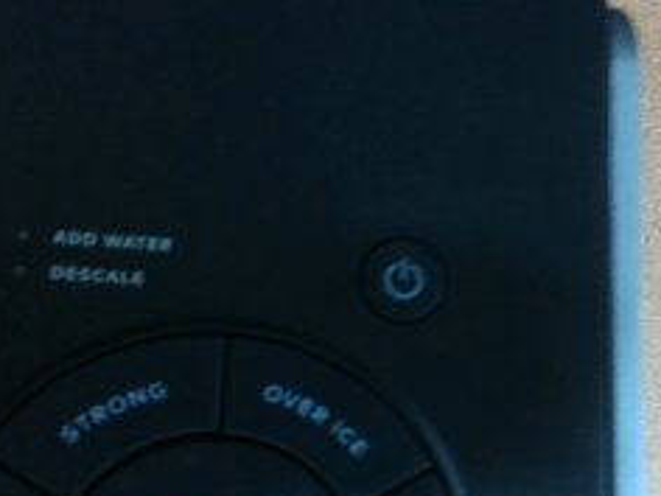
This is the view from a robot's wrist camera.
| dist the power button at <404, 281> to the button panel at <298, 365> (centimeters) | 1.9 |
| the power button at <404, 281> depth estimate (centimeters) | 12.0 |
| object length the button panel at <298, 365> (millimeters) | 28 |
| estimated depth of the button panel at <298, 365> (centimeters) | 11.5 |
